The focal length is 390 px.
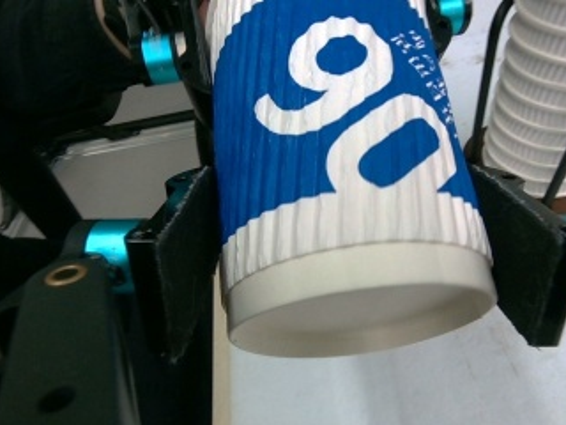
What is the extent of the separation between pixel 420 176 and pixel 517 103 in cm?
19.9

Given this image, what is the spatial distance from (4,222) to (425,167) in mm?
1817

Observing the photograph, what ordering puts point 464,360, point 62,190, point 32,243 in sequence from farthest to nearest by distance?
point 62,190, point 32,243, point 464,360

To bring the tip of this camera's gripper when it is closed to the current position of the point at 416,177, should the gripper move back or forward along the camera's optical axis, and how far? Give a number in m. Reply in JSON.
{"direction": "back", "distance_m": 0.039}

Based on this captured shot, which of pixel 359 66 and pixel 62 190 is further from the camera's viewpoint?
pixel 62 190

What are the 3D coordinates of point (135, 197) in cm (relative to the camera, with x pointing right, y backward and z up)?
(-50.0, -134.3, 5.1)

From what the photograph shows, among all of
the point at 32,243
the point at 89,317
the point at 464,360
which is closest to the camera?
the point at 89,317

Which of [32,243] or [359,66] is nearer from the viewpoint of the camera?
[359,66]

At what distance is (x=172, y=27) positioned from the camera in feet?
0.414

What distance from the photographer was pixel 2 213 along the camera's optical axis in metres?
1.545

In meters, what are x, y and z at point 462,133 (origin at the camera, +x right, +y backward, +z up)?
(0.159, -0.329, 0.070)

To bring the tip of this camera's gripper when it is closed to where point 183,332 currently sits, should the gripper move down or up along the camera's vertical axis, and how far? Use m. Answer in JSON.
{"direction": "down", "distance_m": 0.017}

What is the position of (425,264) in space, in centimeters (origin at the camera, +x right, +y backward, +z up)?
(2.5, -6.7, -0.9)

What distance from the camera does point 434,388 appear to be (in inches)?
8.21

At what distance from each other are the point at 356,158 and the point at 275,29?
1.35 inches

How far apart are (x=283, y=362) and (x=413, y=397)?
3.09 inches

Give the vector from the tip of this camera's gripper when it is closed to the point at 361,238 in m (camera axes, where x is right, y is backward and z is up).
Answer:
(-0.003, 0.044, 0.004)

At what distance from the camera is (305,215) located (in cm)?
7.0

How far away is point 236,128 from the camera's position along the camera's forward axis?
0.266 feet

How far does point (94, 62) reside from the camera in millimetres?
277

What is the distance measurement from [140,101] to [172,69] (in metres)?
1.680

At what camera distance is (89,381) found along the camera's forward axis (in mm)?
50

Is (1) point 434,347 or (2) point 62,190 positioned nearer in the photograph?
(1) point 434,347

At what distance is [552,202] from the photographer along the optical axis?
9.60 inches

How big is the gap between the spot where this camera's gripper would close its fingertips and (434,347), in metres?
0.151

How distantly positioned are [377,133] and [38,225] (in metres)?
0.522

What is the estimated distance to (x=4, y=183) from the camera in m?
0.441
